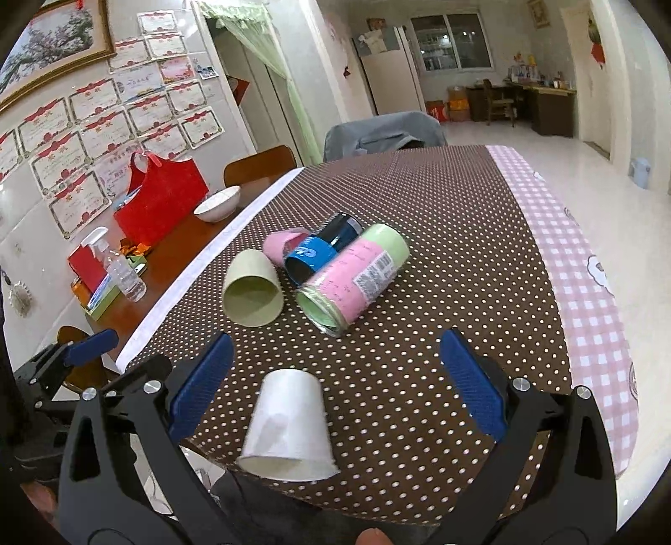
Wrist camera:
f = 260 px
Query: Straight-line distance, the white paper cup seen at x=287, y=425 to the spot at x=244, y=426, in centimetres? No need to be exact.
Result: Somewhere around 10 cm.
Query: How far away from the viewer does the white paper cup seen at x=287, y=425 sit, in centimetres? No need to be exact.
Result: 16 cm from the camera.
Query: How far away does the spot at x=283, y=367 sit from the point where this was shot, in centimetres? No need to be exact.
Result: It's roughly 27 cm from the lens.
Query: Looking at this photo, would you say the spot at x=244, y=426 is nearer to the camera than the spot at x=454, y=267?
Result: yes
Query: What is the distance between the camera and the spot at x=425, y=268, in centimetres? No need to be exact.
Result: Looks like 32 cm.
